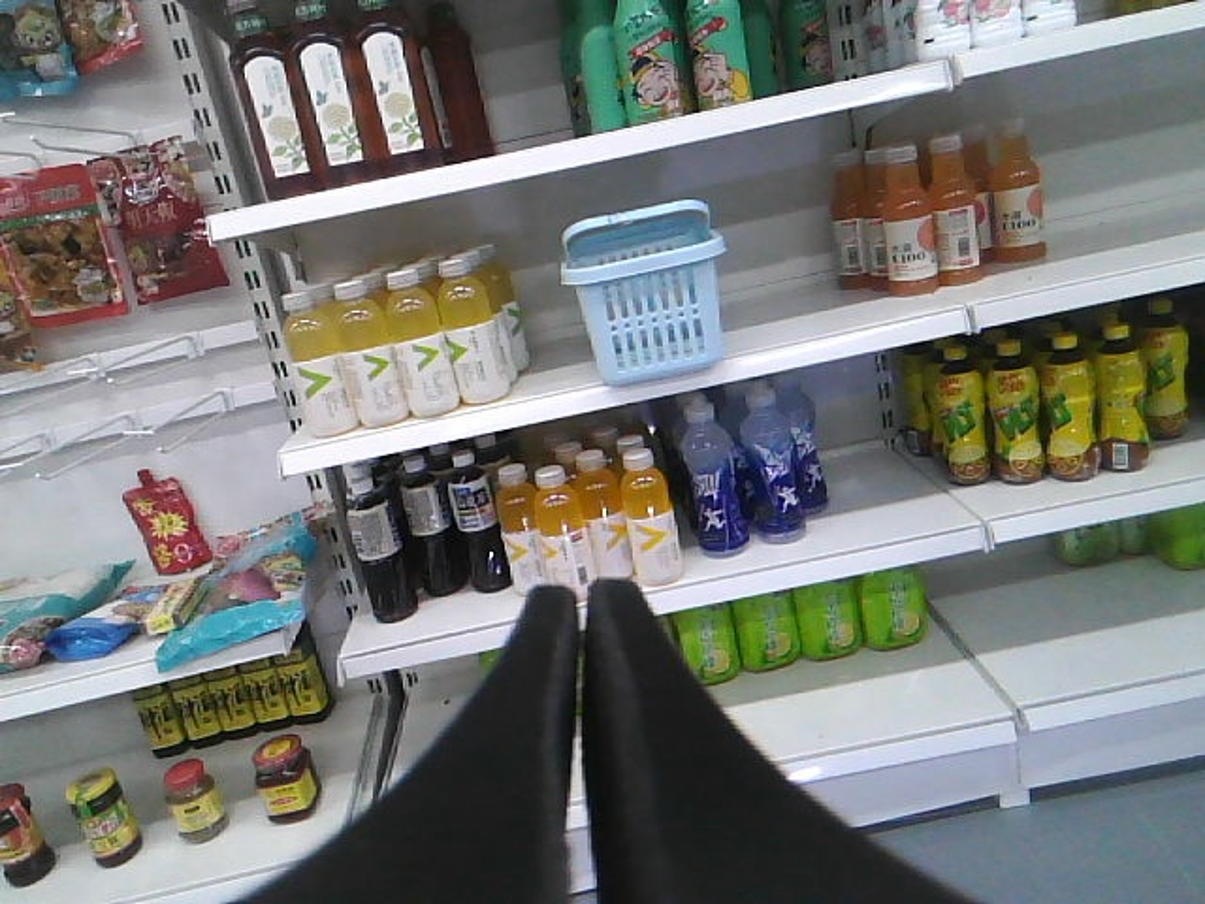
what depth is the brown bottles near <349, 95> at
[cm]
About 108.7 cm

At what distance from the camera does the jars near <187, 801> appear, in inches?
About 51.4 in

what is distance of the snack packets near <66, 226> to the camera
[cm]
About 133.8 cm

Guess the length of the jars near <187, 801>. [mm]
About 115 mm

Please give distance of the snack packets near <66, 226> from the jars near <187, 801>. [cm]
About 83.0 cm

